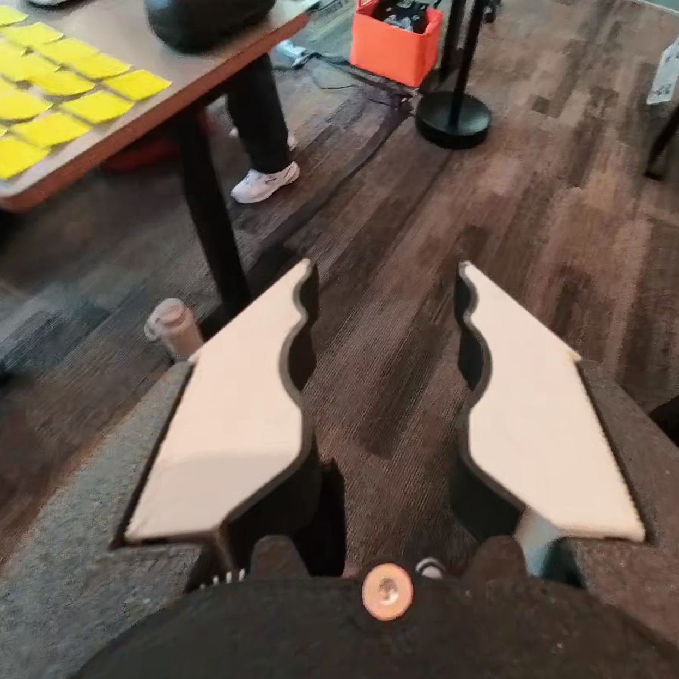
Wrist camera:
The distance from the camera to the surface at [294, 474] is 7 cm.
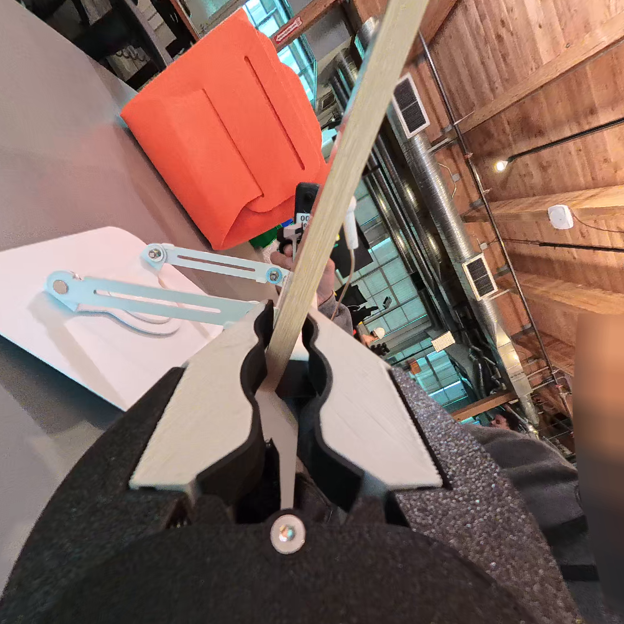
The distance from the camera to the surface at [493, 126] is 429 cm.
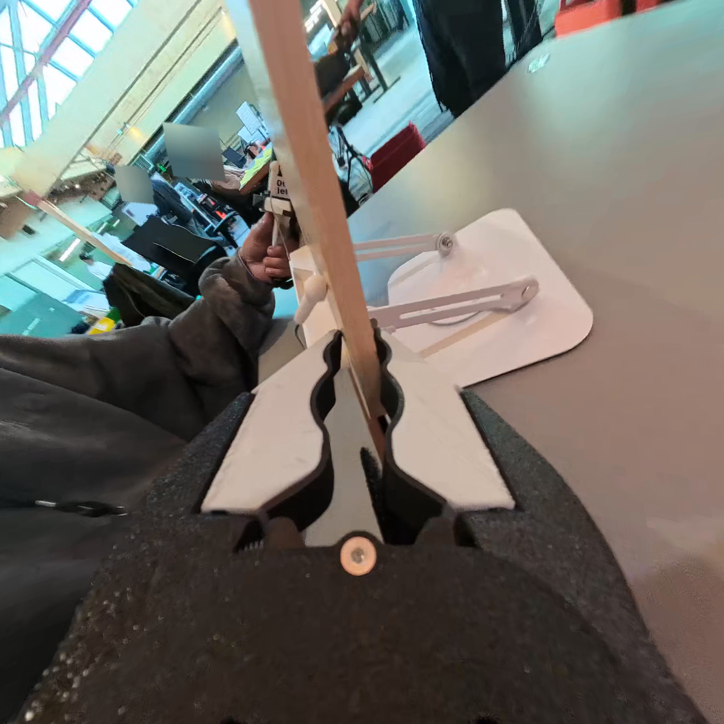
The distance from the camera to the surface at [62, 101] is 466 cm.
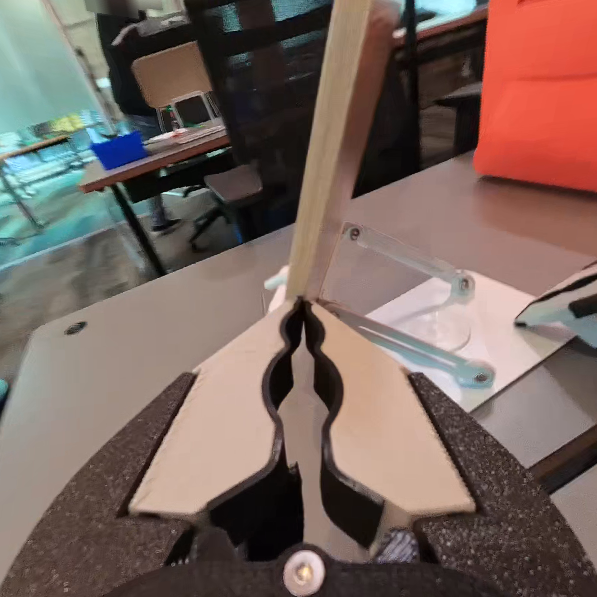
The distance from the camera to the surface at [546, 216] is 52 cm.
